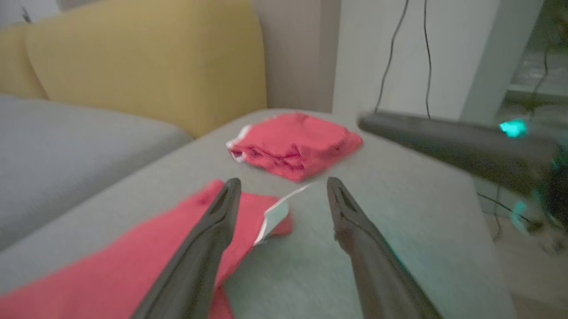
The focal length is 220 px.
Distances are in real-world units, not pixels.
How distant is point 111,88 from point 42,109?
0.24 metres

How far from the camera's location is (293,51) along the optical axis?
0.69 metres

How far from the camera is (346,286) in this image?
173mm

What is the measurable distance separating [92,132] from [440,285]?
2.266 feet

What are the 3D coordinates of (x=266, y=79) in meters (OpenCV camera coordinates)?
(-0.063, -0.326, 0.783)

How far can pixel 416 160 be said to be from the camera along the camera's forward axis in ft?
1.11

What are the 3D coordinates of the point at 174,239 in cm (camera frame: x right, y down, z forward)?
(-9.4, 6.1, 18.5)

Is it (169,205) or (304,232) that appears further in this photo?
(169,205)

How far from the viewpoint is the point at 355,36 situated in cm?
74.7

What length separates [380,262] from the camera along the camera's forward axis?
0.210 ft

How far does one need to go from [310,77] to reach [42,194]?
2.328ft

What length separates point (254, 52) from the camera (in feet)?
2.18

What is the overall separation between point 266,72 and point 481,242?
2.452 ft

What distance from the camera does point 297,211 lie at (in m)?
0.24

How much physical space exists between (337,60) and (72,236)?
0.87 metres

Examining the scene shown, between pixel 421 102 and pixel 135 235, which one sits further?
pixel 421 102

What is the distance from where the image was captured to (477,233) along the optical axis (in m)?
0.21

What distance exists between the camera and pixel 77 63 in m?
0.74

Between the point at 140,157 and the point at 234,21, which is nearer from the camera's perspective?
the point at 140,157

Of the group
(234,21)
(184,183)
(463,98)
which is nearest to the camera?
(184,183)

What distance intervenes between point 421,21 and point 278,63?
1.546ft

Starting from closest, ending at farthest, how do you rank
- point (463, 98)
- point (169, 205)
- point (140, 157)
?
point (169, 205)
point (140, 157)
point (463, 98)

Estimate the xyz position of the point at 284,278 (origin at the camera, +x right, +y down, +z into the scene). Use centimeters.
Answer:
(0.1, 8.9, 17.4)
